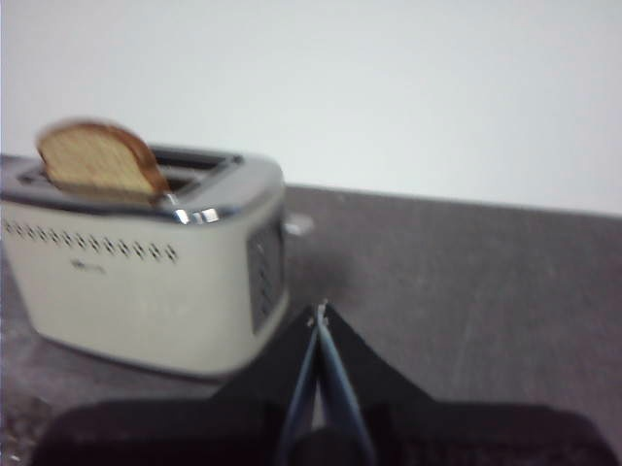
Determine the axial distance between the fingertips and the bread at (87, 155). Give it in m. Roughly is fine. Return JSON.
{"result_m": 0.24}
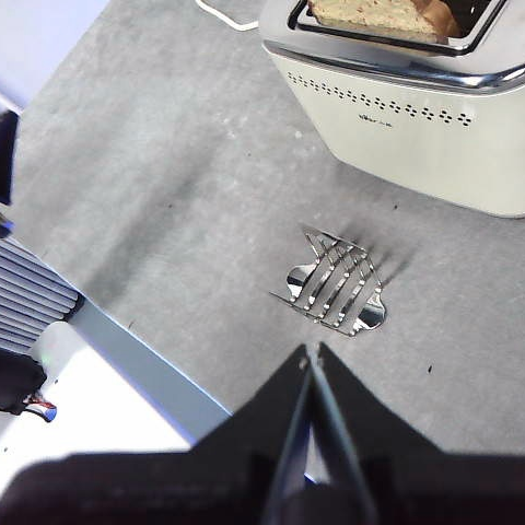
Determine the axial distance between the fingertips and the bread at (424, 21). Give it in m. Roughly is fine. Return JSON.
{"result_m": 0.24}
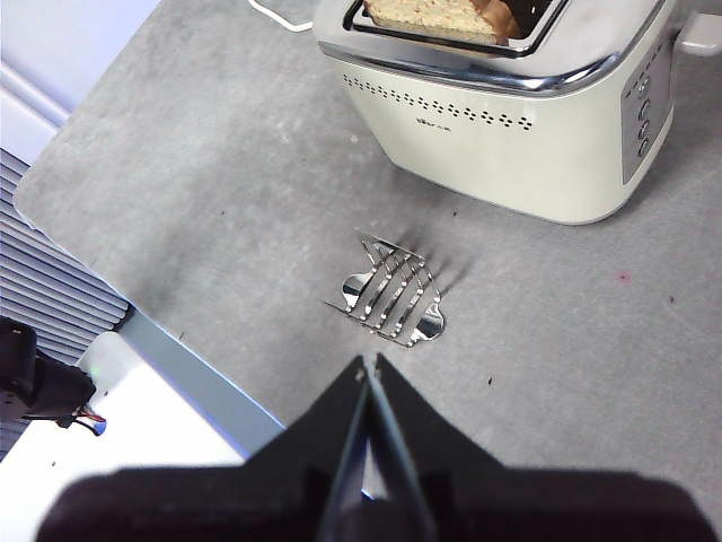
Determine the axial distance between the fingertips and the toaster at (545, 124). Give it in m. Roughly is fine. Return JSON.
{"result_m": 0.22}
